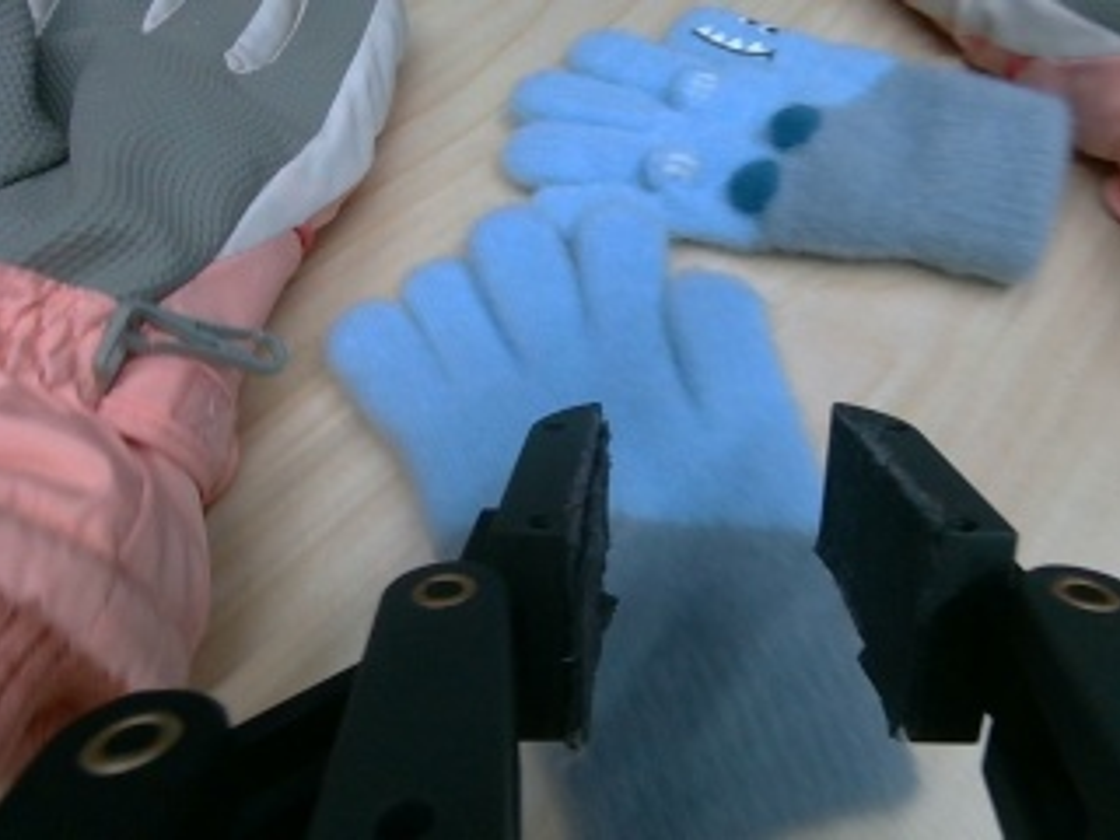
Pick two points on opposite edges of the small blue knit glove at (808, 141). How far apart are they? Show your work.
True size ~ 13.3 cm
Opposite edges: (516, 97), (1063, 180)
Apparent size = sqrt((1063 - 516)**2 + (180 - 97)**2) = 553 px
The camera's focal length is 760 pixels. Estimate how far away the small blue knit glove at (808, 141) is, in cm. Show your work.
Distance = focal length * true size / apparent size = 760 * 13.3 / 553 = 18.3 cm
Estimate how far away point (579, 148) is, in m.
0.185
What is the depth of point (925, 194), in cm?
17.0
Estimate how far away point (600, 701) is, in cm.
12.7
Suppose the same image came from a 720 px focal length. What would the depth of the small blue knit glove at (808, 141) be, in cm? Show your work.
Distance = focal length * true size / apparent size = 720 * 13.3 / 553 = 17.3 cm
